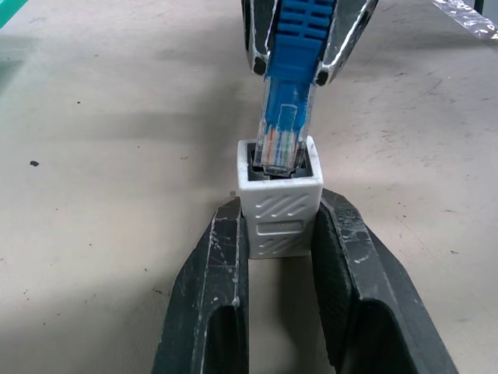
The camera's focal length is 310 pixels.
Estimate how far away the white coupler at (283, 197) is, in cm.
7.8
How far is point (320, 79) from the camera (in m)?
0.068
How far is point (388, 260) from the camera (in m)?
0.064
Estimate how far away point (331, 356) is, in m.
0.069
